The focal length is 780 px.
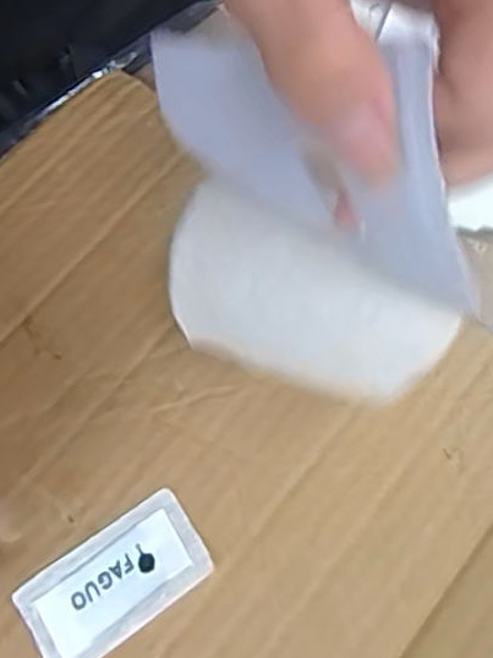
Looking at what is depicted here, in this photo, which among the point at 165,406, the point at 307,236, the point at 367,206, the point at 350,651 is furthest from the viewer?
the point at 165,406

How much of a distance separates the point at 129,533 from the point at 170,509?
15 mm

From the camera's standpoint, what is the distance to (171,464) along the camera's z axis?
26.7 centimetres

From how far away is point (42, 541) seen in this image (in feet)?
0.86

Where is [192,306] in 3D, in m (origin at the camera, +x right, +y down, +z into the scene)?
(-0.017, -0.008, 0.246)

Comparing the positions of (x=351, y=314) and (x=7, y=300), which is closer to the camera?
(x=351, y=314)

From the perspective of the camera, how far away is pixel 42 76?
32.6 cm

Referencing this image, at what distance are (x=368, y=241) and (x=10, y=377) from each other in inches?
5.77

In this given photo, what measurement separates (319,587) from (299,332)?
8.4 centimetres

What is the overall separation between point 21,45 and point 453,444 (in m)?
0.22

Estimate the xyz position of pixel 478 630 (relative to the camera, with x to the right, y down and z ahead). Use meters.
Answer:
(0.070, 0.090, 0.241)

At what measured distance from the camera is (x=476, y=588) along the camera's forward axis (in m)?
0.25

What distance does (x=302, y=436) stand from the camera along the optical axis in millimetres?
265

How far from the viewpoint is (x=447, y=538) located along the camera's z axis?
0.25 m

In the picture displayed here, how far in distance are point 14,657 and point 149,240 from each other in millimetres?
141

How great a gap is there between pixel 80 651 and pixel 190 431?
0.07m

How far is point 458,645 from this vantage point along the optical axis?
24.1 cm

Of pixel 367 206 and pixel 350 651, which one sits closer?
pixel 367 206

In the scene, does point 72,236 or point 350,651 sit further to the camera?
point 72,236

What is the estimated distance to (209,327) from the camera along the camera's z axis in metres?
0.25

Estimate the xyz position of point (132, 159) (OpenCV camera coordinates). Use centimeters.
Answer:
(-4.4, -6.6, 30.2)

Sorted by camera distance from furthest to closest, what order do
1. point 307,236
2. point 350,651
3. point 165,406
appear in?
point 165,406 > point 350,651 > point 307,236

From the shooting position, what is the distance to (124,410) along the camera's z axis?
0.898 feet
